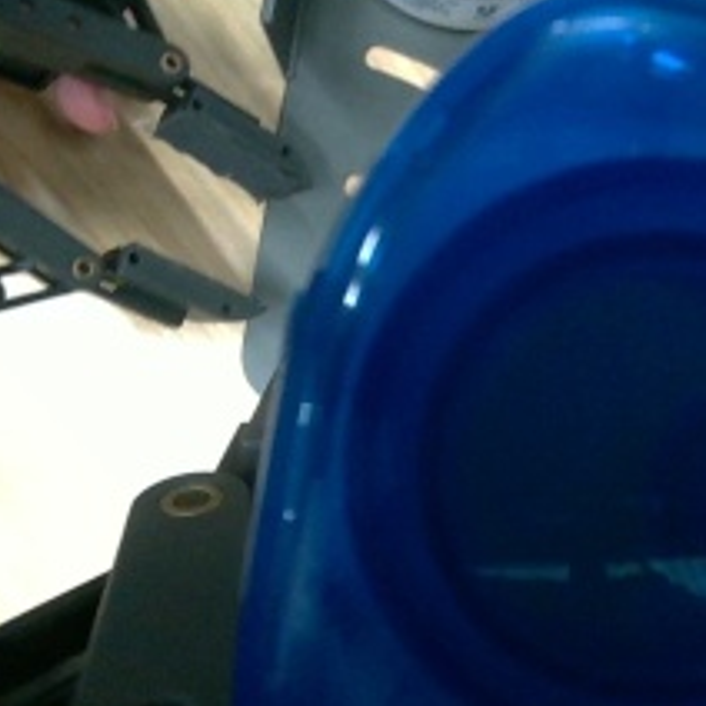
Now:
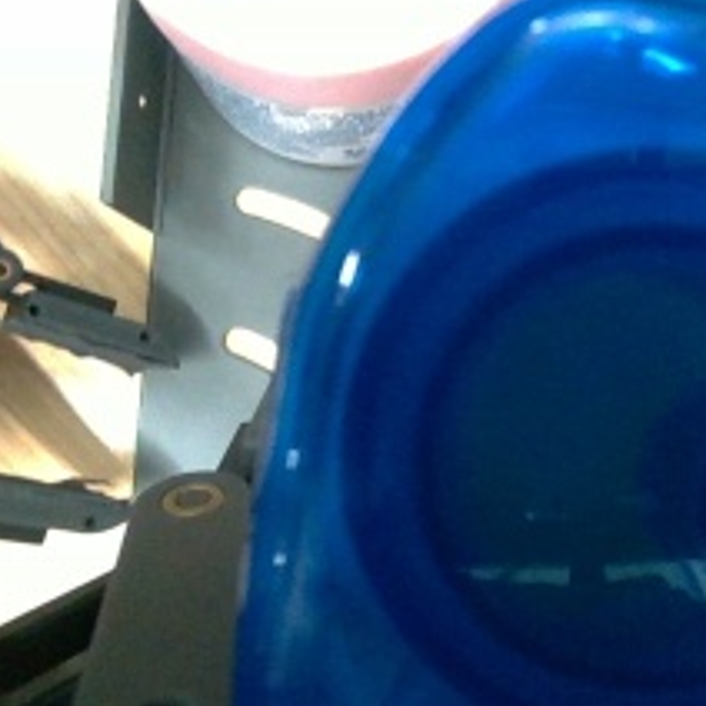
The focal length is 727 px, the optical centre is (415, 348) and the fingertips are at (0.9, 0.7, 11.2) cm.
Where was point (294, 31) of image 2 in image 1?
out of view
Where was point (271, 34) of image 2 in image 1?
out of view
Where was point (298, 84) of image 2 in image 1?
out of view
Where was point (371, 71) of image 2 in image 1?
out of view
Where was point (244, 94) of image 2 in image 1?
out of view
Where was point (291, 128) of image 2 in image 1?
out of view
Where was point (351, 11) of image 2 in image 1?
out of view
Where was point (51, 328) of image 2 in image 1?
[206, 128]
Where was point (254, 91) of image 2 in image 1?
out of view
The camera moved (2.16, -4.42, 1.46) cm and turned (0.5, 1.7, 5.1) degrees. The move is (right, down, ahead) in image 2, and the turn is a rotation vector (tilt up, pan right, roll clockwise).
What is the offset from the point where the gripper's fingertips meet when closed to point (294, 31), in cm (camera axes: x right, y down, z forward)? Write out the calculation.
Same point in image 1: out of view, so can't triangulate
Estimated depth ≈ 14.2 cm
Right of the camera = (x - centre x) · depth / focal length = (294 - 415) · 14.2 / 727 = -2.4 cm
Down from the camera = (y - centre y) · depth / focal length = (31 - 348) · 14.2 / 727 = -6.2 cm
Offset = (right, down, depth) - fingertips = (-2.4, -6.2, 14.2) - (0.9, 0.7, 11.2) = (-3.3, -6.9, 3.0) cm
Would closing now pinch that exact spot? no
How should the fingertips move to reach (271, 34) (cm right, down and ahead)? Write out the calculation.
Same point in image 1: out of view, so can't triangulate
Estimated depth ≈ 14.2 cm
Right of the camera = (x - centre x) · depth / focal length = (271 - 415) · 14.2 / 727 = -2.8 cm
Down from the camera = (y - centre y) · depth / focal length = (34 - 348) · 14.2 / 727 = -6.1 cm
Offset = (right, down, depth) - fingertips = (-2.8, -6.1, 14.2) - (0.9, 0.7, 11.2) = (-3.7, -6.8, 3.0) cm
Would closing now pinch that exact spot? no
